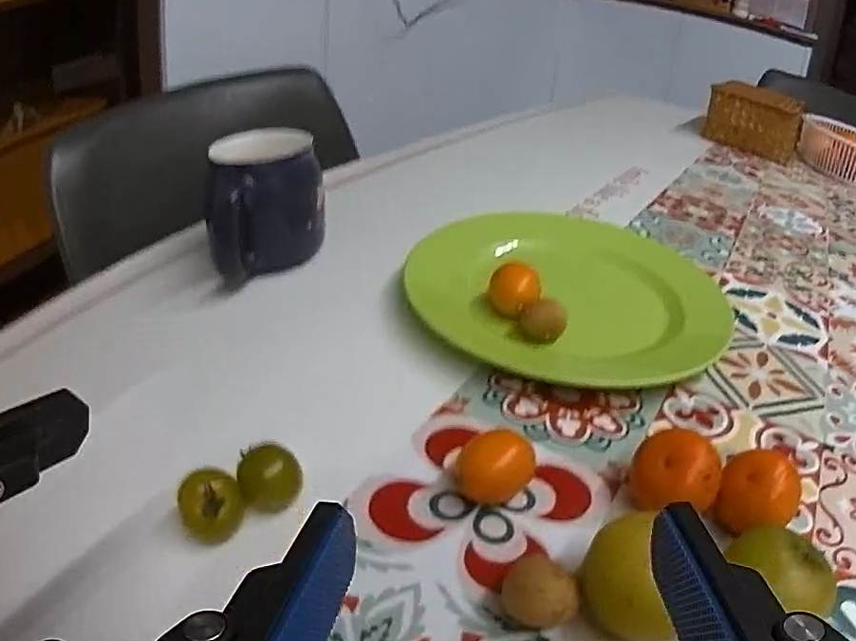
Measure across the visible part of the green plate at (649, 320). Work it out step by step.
Physical size ~ 21.5 cm
Opposite edges: (403, 267), (730, 334)
Size in the image = sqrt((730 - 403)**2 + (334 - 267)**2) = 334 px
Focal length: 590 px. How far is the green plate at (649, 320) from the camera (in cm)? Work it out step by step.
Depth = focal length * physical size / size in the image = 590 * 21.5 / 334 = 38.0 cm
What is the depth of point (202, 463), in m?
0.248
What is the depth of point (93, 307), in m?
0.339
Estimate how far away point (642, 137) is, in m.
0.847
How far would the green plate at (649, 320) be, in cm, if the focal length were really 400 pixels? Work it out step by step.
Depth = focal length * physical size / size in the image = 400 * 21.5 / 334 = 25.7 cm
